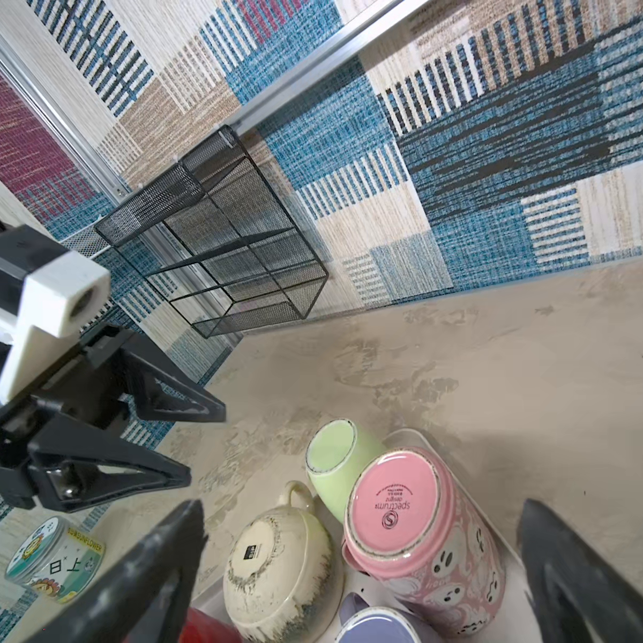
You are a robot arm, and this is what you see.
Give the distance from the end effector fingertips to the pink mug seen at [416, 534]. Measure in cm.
approx 16.0 centimetres
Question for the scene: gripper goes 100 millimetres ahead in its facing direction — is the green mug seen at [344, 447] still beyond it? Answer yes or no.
Yes
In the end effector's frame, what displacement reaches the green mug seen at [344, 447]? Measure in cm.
It's 1.3 centimetres left, 16.2 centimetres down and 18.4 centimetres forward in the gripper's frame.
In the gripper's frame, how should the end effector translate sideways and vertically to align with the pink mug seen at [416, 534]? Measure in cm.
In the tool frame, pointing the fingers straight at the pink mug seen at [416, 534] calls for a shift of 3.6 centimetres right and 13.0 centimetres down.
